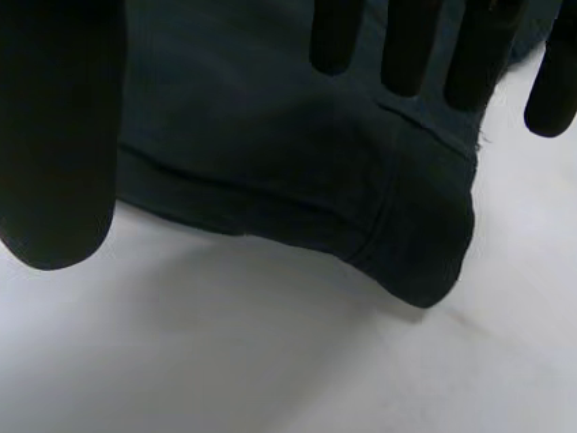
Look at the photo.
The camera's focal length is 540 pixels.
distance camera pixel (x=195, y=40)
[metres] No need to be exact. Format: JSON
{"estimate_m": 0.23}
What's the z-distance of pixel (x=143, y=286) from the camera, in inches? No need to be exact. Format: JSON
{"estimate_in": 7}
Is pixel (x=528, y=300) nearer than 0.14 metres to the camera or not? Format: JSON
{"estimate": false}
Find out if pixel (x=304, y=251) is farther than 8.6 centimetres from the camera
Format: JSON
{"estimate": true}
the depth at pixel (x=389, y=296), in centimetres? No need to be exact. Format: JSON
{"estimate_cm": 21}
